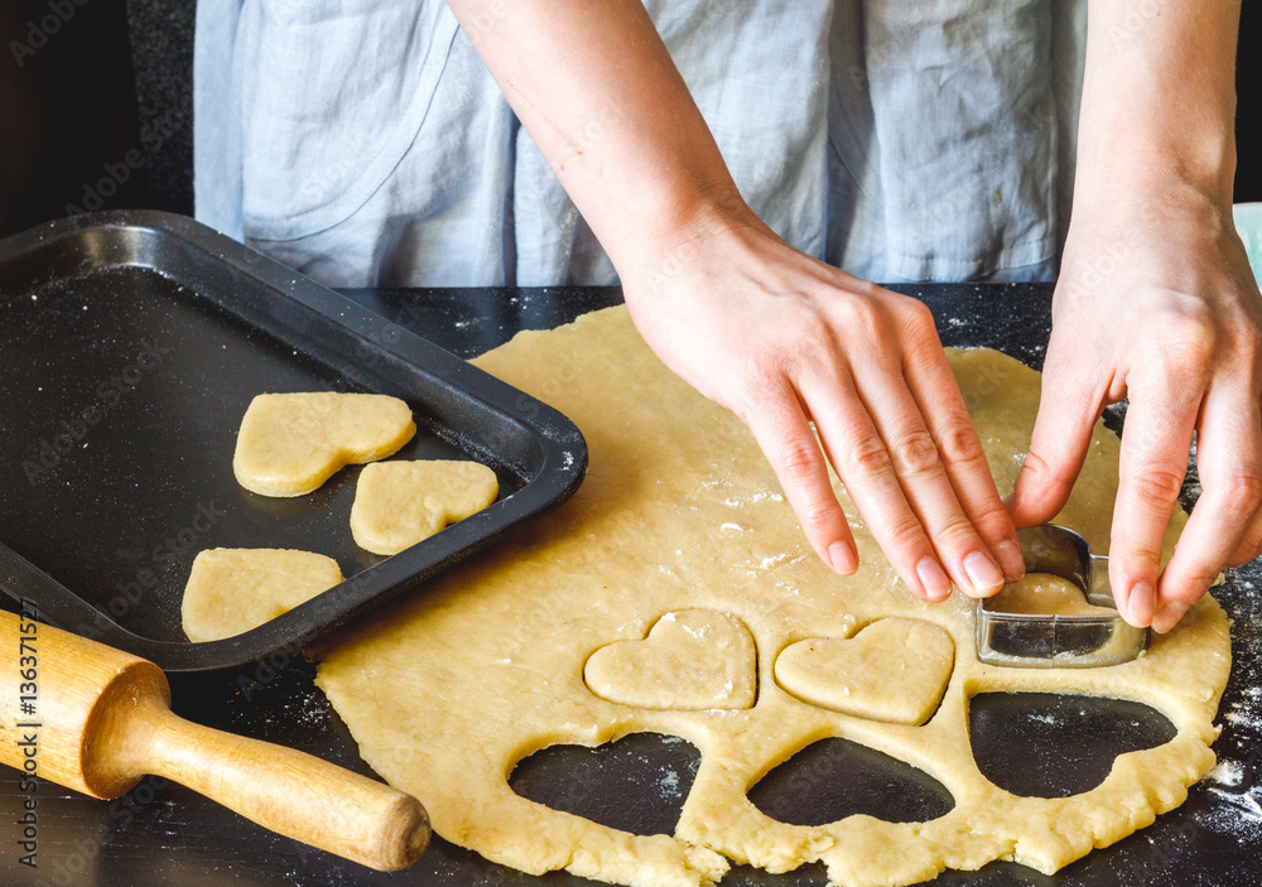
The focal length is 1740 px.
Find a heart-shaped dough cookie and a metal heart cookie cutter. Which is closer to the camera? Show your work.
Heart-shaped dough cookie: at (314, 438), depth ≈ 62.7 cm
Metal heart cookie cutter: at (1059, 628), depth ≈ 53.4 cm
Compare the depths: 53.4 < 62.7
Answer: metal heart cookie cutter
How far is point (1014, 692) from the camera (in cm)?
55.1
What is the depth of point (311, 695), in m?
0.539
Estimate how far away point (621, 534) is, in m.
0.604
